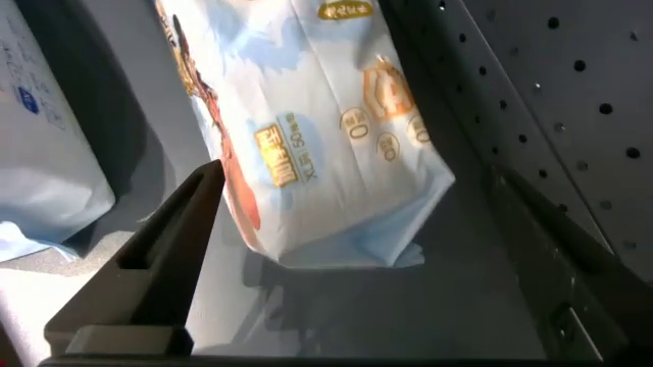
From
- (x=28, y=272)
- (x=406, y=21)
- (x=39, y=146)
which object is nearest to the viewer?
(x=39, y=146)

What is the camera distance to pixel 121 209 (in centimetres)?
18.6

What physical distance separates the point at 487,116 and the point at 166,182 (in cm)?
20.6

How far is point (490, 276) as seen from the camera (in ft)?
0.795

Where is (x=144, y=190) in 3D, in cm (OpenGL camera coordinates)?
(-10.2, -0.5, -19.0)

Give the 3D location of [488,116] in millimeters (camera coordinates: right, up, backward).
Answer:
(108, 43, -225)

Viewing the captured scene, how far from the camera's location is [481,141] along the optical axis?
239 mm

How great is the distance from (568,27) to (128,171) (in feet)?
0.793

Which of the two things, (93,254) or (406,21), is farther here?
(406,21)

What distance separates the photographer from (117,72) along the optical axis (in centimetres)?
20.1

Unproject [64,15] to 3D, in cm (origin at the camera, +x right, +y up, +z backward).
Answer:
(-15.3, 9.8, -20.0)

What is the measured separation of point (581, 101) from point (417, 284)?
0.140 metres

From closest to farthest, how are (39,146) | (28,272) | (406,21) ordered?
1. (39,146)
2. (28,272)
3. (406,21)

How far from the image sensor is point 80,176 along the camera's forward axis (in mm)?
151

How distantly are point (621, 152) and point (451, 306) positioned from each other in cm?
13.2

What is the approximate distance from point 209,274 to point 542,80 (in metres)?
0.214

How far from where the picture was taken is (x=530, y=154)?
0.694 ft

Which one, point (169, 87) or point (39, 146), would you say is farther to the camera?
point (169, 87)

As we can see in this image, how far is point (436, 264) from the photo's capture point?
23.2 cm

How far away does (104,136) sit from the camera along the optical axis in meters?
0.193

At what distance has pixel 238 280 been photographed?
0.638 feet

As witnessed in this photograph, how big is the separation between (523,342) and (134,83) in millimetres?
311
